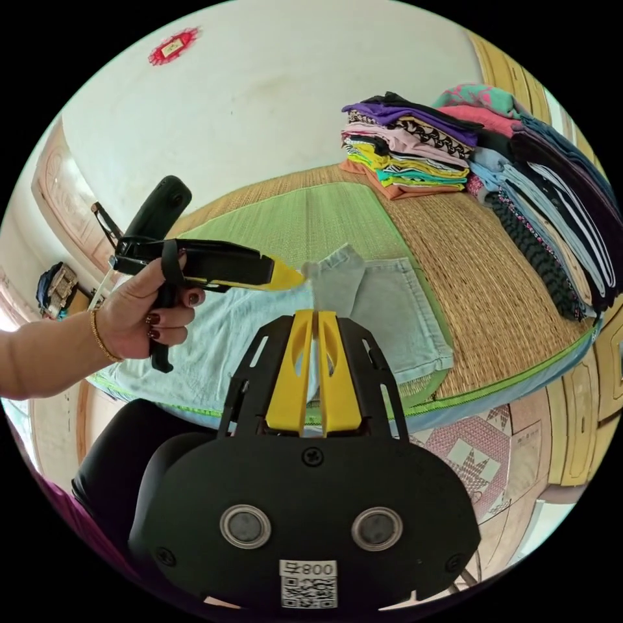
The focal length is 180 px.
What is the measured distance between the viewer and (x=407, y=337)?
0.939 feet

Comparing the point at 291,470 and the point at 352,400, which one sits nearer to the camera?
the point at 291,470

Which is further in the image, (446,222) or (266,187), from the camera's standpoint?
(266,187)

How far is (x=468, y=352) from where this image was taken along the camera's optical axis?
240mm

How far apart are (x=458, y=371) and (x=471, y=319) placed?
111 mm

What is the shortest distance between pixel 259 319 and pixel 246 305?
0.06m

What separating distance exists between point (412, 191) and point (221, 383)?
2.663 ft

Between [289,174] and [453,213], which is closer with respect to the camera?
[453,213]

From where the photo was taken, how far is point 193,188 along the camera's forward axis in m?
0.89

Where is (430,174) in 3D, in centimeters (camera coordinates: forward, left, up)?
(43.7, -40.7, 49.4)

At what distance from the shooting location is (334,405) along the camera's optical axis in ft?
0.21

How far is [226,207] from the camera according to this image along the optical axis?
84.5cm

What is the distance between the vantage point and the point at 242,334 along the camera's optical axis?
36.4 centimetres

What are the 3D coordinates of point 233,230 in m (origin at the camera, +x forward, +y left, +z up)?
(0.656, 0.327, 0.350)

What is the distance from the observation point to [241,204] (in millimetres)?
805

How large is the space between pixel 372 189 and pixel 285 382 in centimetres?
79.1

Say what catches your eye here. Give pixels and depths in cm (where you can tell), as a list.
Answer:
- light blue denim pants (247,343)
- green mat (292,220): 57.8 cm
- woven mat (493,272)

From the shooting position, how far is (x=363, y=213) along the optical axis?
0.52 metres
